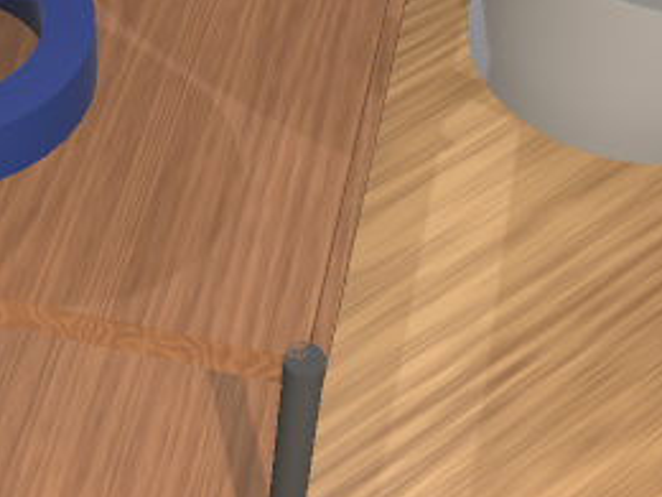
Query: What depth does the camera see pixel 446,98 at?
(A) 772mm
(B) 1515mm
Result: (A) 772mm
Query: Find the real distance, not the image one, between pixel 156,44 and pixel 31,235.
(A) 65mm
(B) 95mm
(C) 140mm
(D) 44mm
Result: (B) 95mm
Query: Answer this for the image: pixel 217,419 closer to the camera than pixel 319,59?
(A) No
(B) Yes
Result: (A) No
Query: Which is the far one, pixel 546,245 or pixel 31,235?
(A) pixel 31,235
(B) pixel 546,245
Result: (B) pixel 546,245
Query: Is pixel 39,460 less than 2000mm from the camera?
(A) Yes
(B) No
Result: (A) Yes
